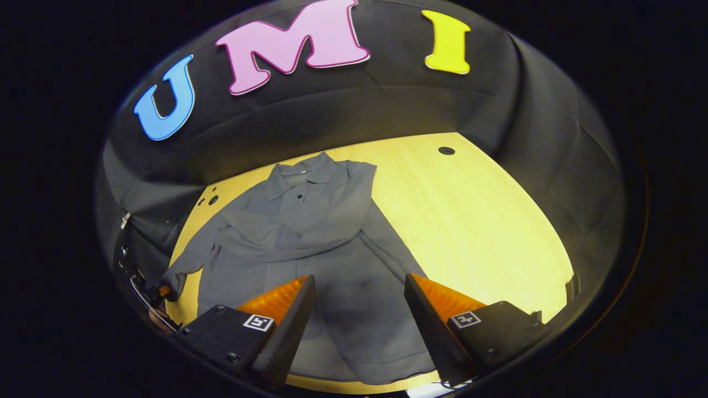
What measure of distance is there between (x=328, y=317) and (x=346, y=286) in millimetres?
63

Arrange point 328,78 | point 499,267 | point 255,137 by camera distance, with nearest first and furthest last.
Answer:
1. point 499,267
2. point 328,78
3. point 255,137

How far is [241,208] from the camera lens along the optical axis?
0.433 metres

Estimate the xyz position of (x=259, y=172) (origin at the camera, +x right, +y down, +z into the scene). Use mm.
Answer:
(-355, -129, 578)

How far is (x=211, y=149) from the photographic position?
0.429 m

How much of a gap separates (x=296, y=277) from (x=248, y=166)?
20.70 inches

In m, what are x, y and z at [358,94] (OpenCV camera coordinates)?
(0.009, -0.329, 0.390)

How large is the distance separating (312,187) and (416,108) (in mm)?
416

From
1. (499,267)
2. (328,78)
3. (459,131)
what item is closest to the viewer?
(499,267)

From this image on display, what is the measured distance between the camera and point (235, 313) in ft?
0.201

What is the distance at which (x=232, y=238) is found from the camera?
1.085 ft

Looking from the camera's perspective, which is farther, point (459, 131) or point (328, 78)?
point (459, 131)

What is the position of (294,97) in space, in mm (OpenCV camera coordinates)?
(-156, -310, 361)

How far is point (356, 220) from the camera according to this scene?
1.035ft

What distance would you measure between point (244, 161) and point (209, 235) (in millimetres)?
328

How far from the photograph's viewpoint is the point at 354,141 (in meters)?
0.566

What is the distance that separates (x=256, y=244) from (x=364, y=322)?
26.7 centimetres

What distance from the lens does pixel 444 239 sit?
0.280 meters

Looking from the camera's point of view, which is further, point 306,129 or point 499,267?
point 306,129

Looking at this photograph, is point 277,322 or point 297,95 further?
point 297,95

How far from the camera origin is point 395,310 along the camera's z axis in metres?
0.204

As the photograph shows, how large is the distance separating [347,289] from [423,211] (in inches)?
8.71

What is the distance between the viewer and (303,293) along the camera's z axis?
110 millimetres
